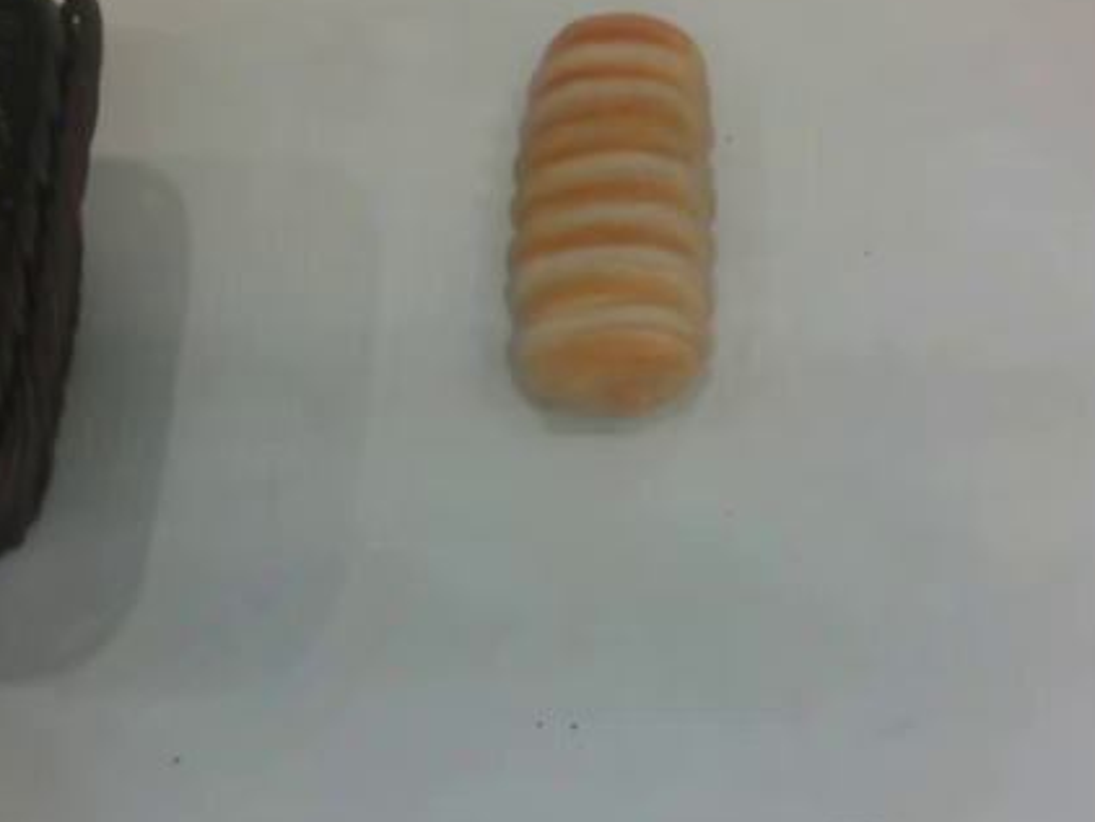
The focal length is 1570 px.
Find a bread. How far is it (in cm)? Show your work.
Location: (613, 213)
Opposite edges: (612, 14), (612, 416)
Span in the image = 416 − 14 = 402 px
Actual span ≈ 12.8 cm
Distance = focal length × actual span ÷ span in the image = 1570 × 12.8 ÷ 402 = 50.0 cm
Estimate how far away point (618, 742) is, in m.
0.456
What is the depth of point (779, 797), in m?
0.443
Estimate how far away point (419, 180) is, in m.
0.556
